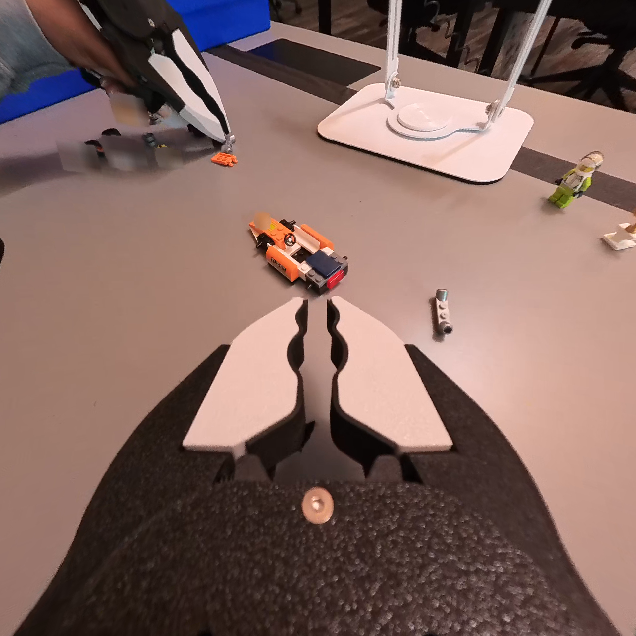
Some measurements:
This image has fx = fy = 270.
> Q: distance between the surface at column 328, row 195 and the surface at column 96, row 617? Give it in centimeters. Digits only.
29.6
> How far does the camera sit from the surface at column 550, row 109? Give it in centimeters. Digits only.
33.7
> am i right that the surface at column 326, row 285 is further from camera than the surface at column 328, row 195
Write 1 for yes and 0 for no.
0
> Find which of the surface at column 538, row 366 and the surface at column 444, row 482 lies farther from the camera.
surface at column 538, row 366
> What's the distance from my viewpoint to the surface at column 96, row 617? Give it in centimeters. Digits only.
3.8
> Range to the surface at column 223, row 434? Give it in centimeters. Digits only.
6.6
